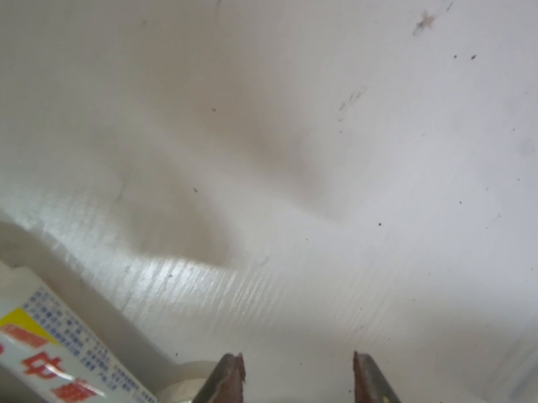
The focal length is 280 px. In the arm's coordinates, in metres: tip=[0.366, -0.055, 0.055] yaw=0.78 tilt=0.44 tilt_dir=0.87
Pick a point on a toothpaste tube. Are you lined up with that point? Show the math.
Toothpaste tube: pixel (68, 359)
Going straight down, the gripper lands at: (260, 293)
Offset right in the image ≈ -0.064 m
Offset up in the image ≈ 0.012 m (measured parallel to the ground, though from here the point appears below the landing spot)
Image right, in the arm's axes = (cos(yaw), sin(yaw)) = (cos(0.78), sin(0.78)) = (0.711, 0.703)
Image up, in the arm's axes = (-sin(yaw), cos(yaw)) = (-0.703, 0.711)
Move = offset right * image right + offset up * image up = -0.064 * (0.711, 0.703) + 0.012 * (-0.703, 0.711) = (-0.054, -0.036) m
New position = tip + move = (0.366, -0.055) + (-0.054, -0.036) = (0.312, -0.091) m
Distance to move = sqrt((-0.054)^2 + (-0.036)^2) = 0.065 m
Lined up (within 0.02 m)? 0.065 >= 0.02, so no
